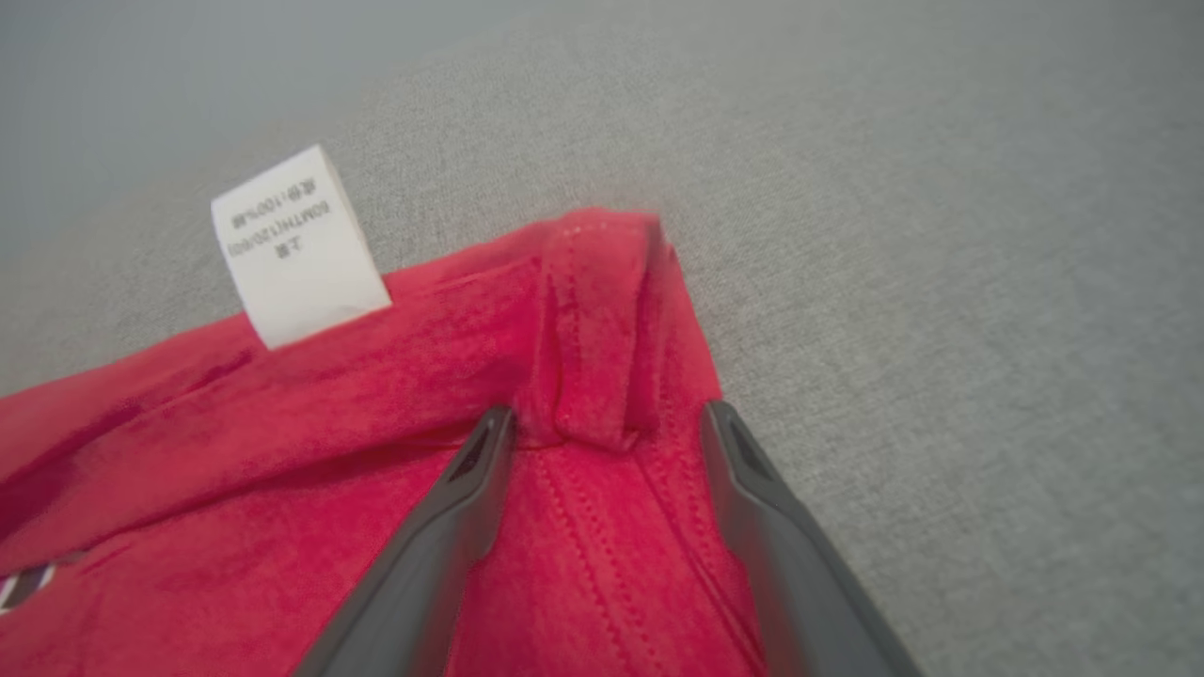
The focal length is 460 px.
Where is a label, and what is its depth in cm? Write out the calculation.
Pixel: (290, 236)
Endpoints: (232, 275), (358, 223)
Apparent span = sqrt((358 - 232)**2 + (275 - 223)**2) = 136 px
Actual span ~ 2.8 cm
Depth = focal length * actual span / apparent span = 460 * 2.8 / 136 = 9.5 cm
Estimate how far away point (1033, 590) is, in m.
0.075
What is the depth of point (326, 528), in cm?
9.6
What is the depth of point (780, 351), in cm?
10.5
